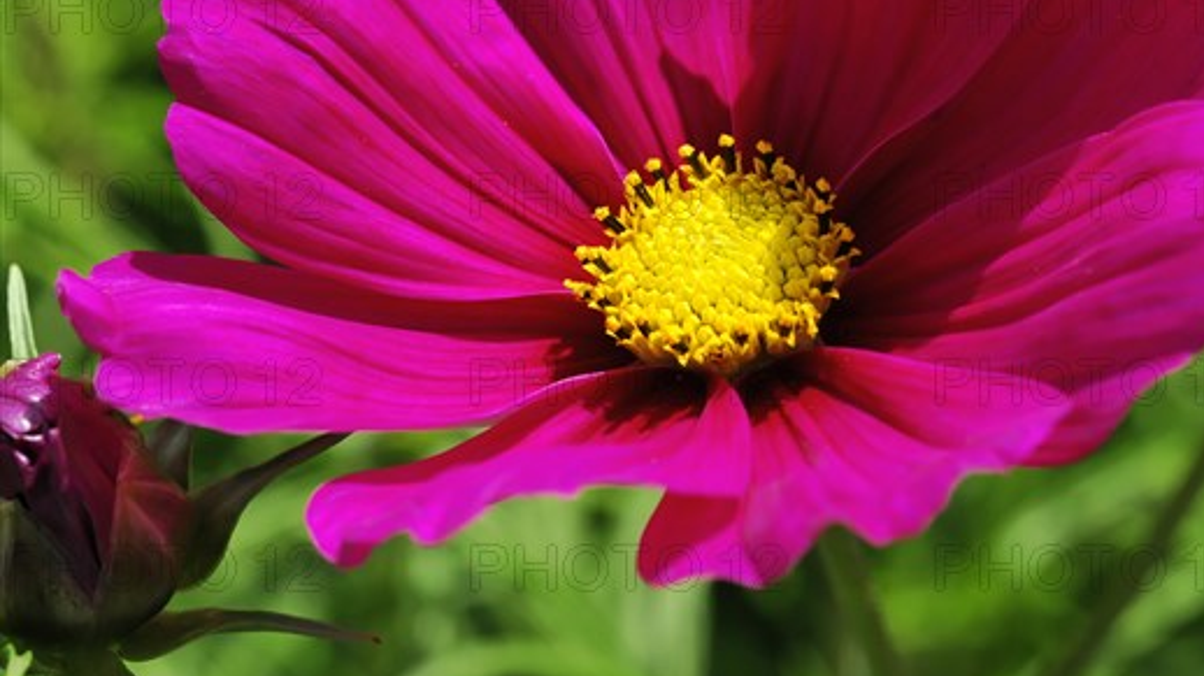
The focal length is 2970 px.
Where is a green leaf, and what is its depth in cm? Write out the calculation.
Location: (224, 623)
Edges: (122, 642), (375, 635)
Size in pixels = √((375 - 122)² + (642 - 635)²) = 253 px
Physical size ≈ 1.3 cm
Distance from the camera = focal length · physical size / size in pixels = 2970 · 1.3 / 253 = 15.3 cm
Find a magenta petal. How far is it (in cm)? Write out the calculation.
Location: (314, 347)
Edges: (77, 333), (621, 361)
Size in pixels = √((621 - 77)² + (361 - 333)²) = 545 px
Physical size ≈ 3.0 cm
Distance from the camera = focal length · physical size / size in pixels = 2970 · 3.0 / 545 = 16.3 cm
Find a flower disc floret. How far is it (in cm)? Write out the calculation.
Location: (717, 261)
Edges: (572, 291), (851, 231)
Size in pixels = √((851 - 572)² + (291 - 231)²) = 285 px
Physical size ≈ 1.7 cm
Distance from the camera = focal length · physical size / size in pixels = 2970 · 1.7 / 285 = 17.7 cm
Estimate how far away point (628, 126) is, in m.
0.185
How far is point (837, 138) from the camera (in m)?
0.184
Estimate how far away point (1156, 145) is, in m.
0.156
